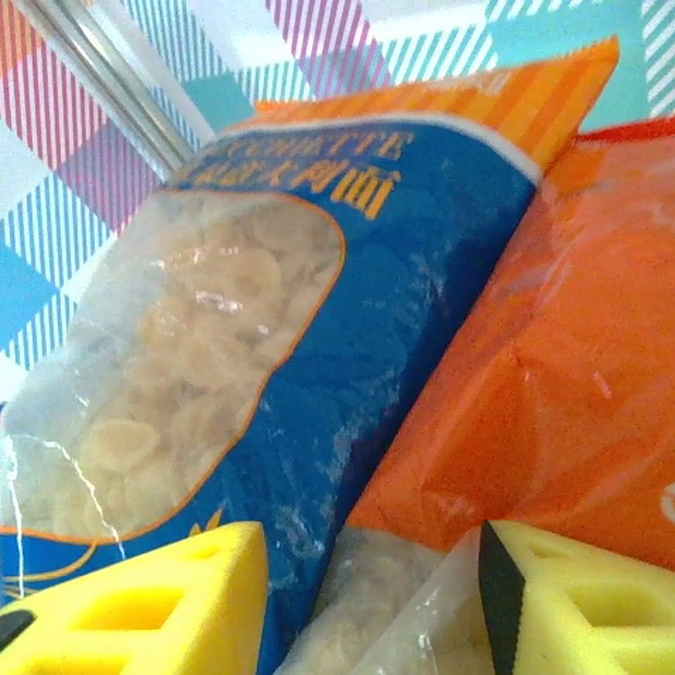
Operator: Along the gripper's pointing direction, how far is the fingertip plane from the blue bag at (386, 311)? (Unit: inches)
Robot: 2.5 in.
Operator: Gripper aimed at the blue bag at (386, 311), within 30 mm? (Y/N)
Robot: Y.
